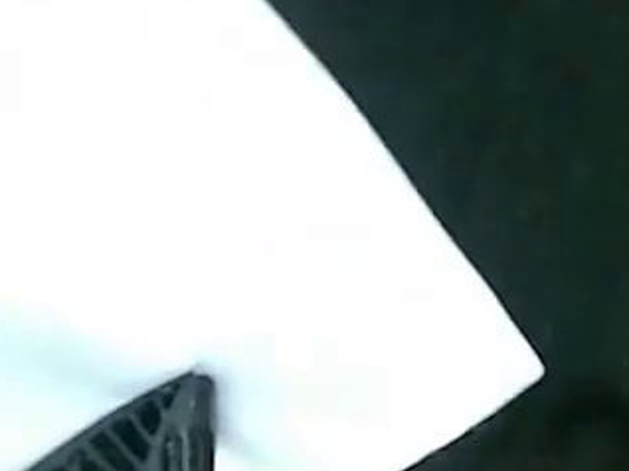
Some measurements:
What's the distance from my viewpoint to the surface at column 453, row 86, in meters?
0.115 meters
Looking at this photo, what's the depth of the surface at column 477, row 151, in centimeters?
11.8 centimeters
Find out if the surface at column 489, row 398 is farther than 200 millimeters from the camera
nope
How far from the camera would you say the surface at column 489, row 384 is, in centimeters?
12.8 centimeters
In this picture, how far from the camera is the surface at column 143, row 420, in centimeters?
11.7 centimeters
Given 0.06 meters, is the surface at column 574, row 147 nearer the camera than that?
nope
